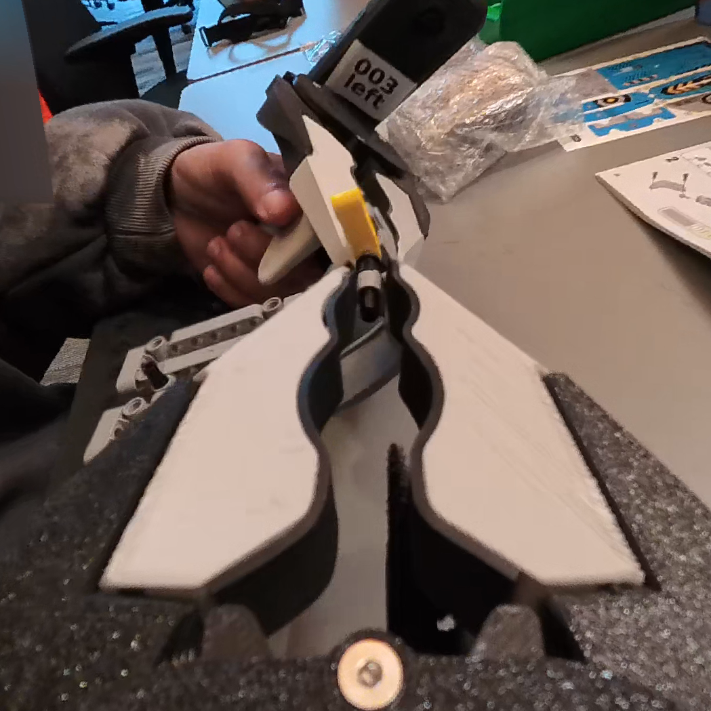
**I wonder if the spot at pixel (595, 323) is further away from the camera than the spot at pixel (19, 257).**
no

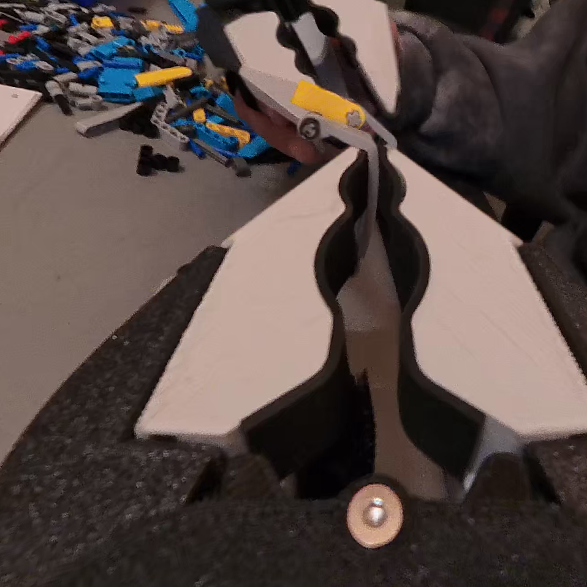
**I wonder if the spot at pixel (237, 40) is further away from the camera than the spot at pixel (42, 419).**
yes

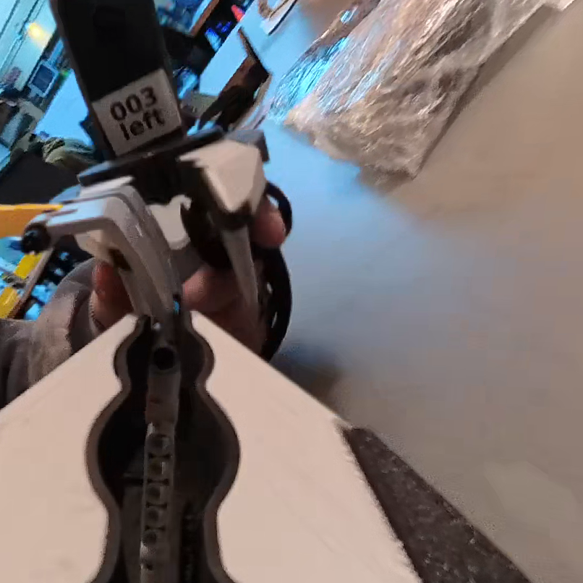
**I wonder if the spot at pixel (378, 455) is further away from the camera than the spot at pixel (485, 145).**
no

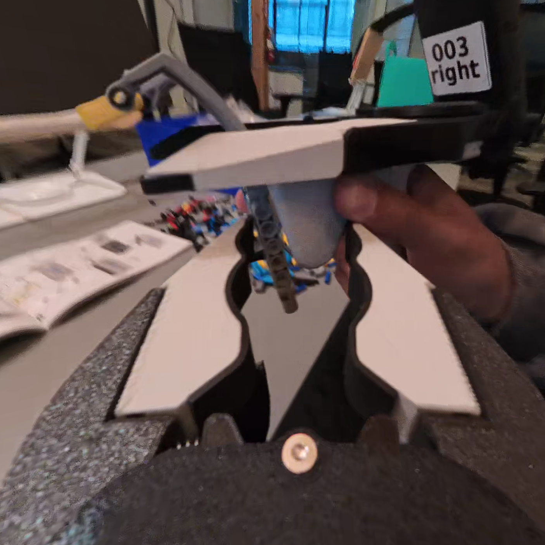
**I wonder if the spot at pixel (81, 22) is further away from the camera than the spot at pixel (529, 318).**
yes

